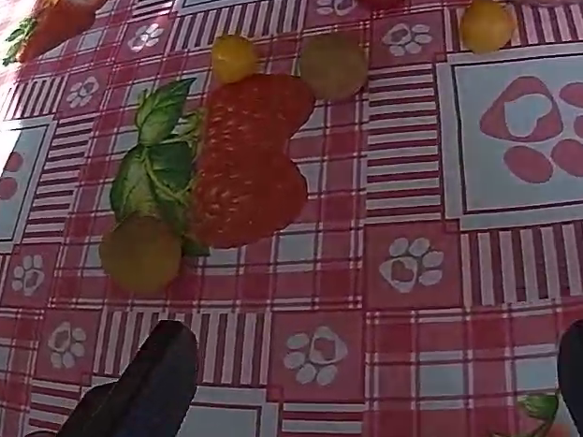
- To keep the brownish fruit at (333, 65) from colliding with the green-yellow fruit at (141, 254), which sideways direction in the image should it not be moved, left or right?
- Left
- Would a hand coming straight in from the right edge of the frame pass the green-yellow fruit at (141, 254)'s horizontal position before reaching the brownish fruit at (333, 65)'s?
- No
